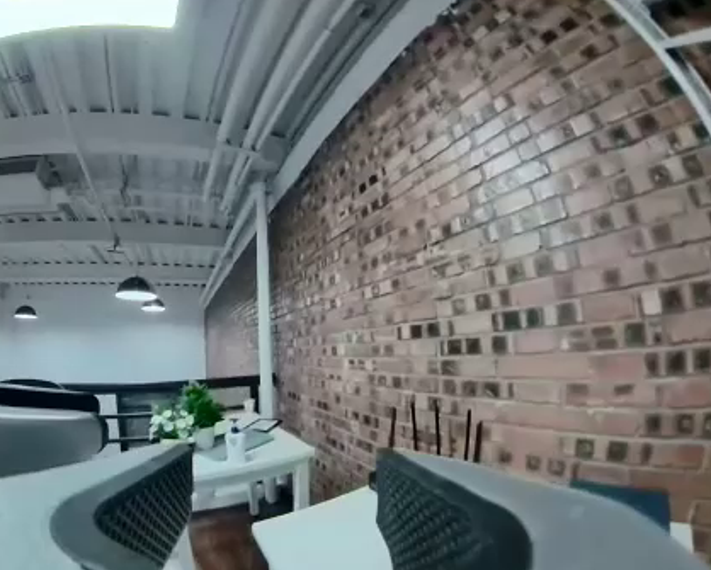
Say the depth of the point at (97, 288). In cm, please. around 342.2 cm
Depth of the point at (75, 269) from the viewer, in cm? around 303.0 cm
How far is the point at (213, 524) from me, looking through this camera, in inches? around 41.4 in
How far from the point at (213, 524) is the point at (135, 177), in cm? around 317.9 cm
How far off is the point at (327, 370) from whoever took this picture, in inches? around 51.8 in
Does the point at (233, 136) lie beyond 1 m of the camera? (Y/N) Y
